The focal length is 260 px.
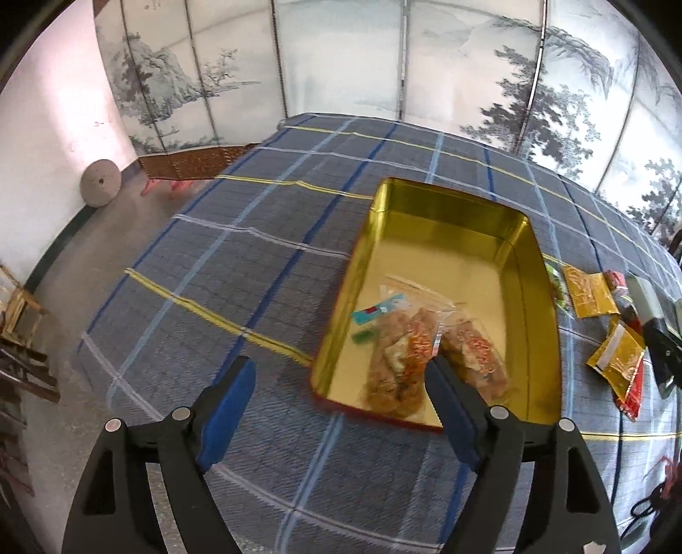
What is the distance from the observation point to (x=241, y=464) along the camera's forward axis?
149 mm

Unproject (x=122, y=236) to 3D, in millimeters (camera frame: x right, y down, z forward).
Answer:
(-1520, -375, 1346)

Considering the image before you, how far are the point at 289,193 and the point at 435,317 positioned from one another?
26.0 cm

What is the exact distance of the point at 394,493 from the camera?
0.137 meters

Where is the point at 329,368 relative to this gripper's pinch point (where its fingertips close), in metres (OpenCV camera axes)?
(-0.007, 0.022, 0.053)

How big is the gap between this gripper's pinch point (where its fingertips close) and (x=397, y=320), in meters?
0.057

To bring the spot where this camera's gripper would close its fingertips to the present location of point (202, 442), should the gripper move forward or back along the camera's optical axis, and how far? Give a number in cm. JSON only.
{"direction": "back", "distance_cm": 7.2}

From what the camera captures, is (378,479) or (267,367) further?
(267,367)

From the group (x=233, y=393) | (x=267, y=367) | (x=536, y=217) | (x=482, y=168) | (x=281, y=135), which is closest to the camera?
(x=233, y=393)

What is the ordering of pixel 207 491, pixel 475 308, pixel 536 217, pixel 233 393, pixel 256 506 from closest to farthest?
pixel 207 491 → pixel 233 393 → pixel 256 506 → pixel 475 308 → pixel 536 217

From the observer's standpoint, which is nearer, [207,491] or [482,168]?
[207,491]

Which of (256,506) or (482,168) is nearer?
(256,506)

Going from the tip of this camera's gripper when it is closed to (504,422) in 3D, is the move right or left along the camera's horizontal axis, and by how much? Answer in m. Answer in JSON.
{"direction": "right", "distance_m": 0.050}

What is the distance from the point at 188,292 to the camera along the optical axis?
244mm

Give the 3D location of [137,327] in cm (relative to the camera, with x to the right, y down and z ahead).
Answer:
(-21.7, 4.0, 21.8)

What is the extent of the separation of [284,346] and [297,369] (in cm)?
2.3

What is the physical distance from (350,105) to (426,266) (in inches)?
38.47

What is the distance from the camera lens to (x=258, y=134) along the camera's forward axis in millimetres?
1108

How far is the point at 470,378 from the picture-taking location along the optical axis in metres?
0.166

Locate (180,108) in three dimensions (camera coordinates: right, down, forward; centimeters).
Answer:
(-90.8, -103.8, 102.2)

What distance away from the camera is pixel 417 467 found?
0.149 m

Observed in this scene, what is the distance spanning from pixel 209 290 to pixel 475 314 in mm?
261

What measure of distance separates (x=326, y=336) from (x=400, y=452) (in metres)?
0.101

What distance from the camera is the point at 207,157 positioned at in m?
1.315

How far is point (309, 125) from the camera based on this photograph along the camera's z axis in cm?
50.4

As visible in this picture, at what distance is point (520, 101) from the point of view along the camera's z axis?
591mm

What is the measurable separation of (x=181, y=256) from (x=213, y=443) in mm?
277
